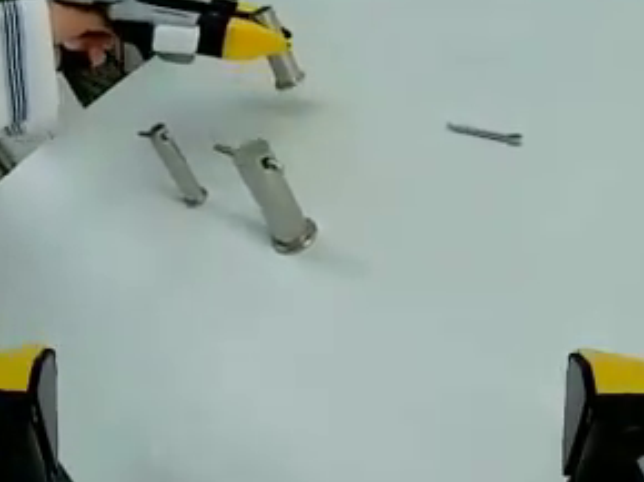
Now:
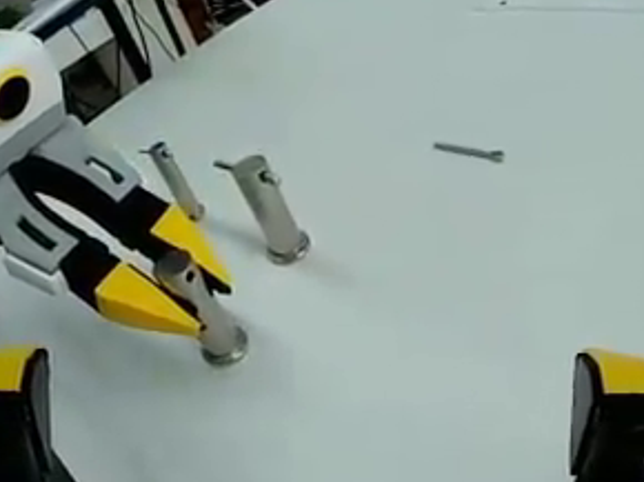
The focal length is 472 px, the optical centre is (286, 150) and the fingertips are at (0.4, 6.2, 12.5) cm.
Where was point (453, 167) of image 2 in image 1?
[466, 150]
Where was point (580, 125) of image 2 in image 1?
[598, 106]
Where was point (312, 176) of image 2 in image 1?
[319, 159]
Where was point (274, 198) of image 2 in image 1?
[278, 185]
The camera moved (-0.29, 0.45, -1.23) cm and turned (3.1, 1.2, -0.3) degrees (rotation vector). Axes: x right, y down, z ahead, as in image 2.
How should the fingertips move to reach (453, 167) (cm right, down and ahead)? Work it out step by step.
In image 1: (466, 150)
Lens distortion: small
Without the rotation = (466, 150) rotated by (-3.1, -1.2, 0.3) degrees = (455, 176)
Disparity in y = 176 - 167 = 9 px, too small to triangulate
Estimated depth: about 28.9 cm
Right of the camera: about 10.7 cm
Down from the camera: about 1.1 cm
Offset = (right, down, depth) - fingertips = (10.7, 1.1, 28.9) - (0.4, 6.2, 12.5) = (10.3, -5.1, 16.4) cm
Between the fingers? no
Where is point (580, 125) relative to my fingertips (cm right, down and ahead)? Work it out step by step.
In image 1: (598, 106)
Lens distortion: too large to triangulate
Estimated depth: about 27.3 cm
Right of the camera: about 19.8 cm
Down from the camera: about -1.7 cm
Offset = (right, down, depth) - fingertips = (19.8, -1.7, 27.3) - (0.4, 6.2, 12.5) = (19.4, -7.9, 14.8) cm
Between the fingers? no
